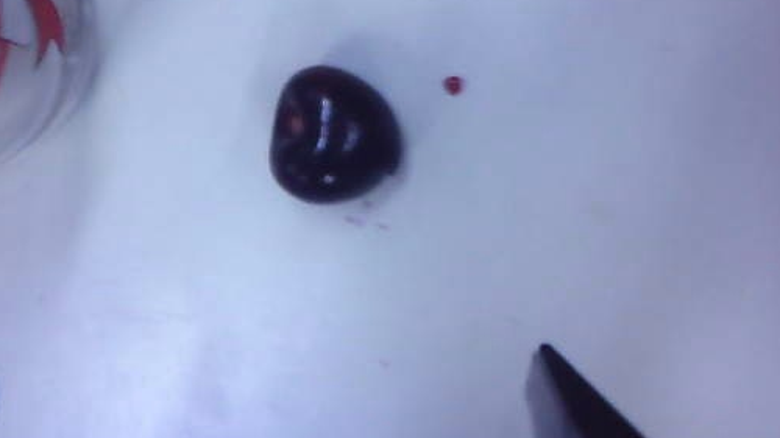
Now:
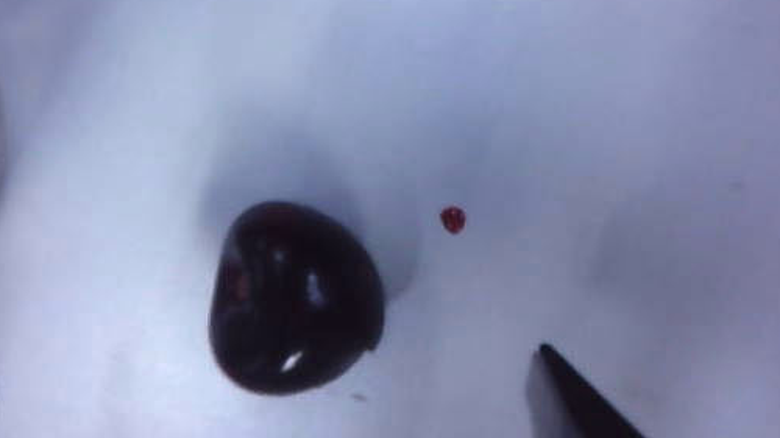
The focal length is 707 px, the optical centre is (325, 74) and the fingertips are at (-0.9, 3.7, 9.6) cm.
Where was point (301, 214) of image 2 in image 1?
[341, 75]
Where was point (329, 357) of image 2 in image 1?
[361, 174]
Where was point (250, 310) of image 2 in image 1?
[300, 141]
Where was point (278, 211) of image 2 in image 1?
[323, 71]
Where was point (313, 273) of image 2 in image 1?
[348, 118]
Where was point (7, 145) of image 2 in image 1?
[101, 42]
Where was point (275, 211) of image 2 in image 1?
[320, 71]
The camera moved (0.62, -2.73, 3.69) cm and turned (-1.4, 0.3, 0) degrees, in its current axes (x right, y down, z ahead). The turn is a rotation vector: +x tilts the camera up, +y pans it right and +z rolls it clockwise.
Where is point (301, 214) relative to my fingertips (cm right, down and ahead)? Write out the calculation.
Match in image 1: (341, 75)
Lens distortion: small
With the camera's turn undone = (341, 75) rotated by (1.4, -0.3, 0) degrees = (337, 58)
Shift in y = 58 - 214 = -156 px
Pixels from centre = 58 - 74 = -16 px
Depth = (focal length * move down - pixels from centre * move ahead) / shift = (707 * (-2.73) - (-16) * 3.69) / (-156) = (-1930.11 - (-59.04)) / (-156) = -1871.07 / (-156) = 12.0 cm
Right of the camera = (x - centre x) * depth / focal length = (301 - 325) * 12.0 / 707 = -0.4 cm
Down from the camera = (y - centre y) * depth / focal length = (214 - 74) * 12.0 / 707 = 2.4 cm
From the fingertips = (right, down, depth) - fingertips = (-0.4, 2.4, 12.0) - (-0.9, 3.7, 9.6) = (0.5, -1.3, 2.4) cm
Would closing now pinch that exact spot? no
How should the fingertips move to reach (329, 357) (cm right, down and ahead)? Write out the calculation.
Match in image 1: (361, 174)
Lens distortion: small
With the camera's turn undone = (361, 174) rotated by (1.4, -0.3, 0) degrees = (357, 156)
Shift in y = 156 - 357 = -201 px
Pixels from centre = 156 - 74 = 82 px
Depth = (focal length * move down - pixels from centre * move ahead) / shift = (707 * (-2.73) - 82 * 3.69) / (-201) = (-1930.11 - 302.58) / (-201) = -2232.69 / (-201) = 11.1 cm
Right of the camera = (x - centre x) * depth / focal length = (329 - 325) * 11.1 / 707 = 0.1 cm
Down from the camera = (y - centre y) * depth / focal length = (357 - 74) * 11.1 / 707 = 4.4 cm
From the fingertips = (right, down, depth) - fingertips = (0.1, 4.4, 11.1) - (-0.9, 3.7, 9.6) = (1.0, 0.7, 1.5) cm
Would closing now pinch that exact spot? maybe
